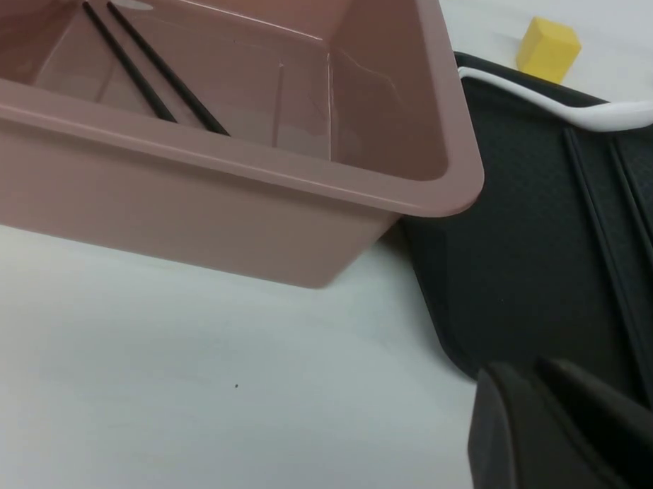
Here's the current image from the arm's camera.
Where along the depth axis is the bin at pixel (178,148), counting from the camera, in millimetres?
199 mm
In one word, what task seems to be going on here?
Sorting
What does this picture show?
A pinkish-brown bin holding two thin black sticks sits on a white table beside a black tray with a white spoon-like utensil and more black sticks, with a yellow block nearby.
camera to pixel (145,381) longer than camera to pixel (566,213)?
No
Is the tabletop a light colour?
Yes, it's white.
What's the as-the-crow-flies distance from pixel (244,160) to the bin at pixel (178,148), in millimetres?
21 mm
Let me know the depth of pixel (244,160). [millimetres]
205 mm
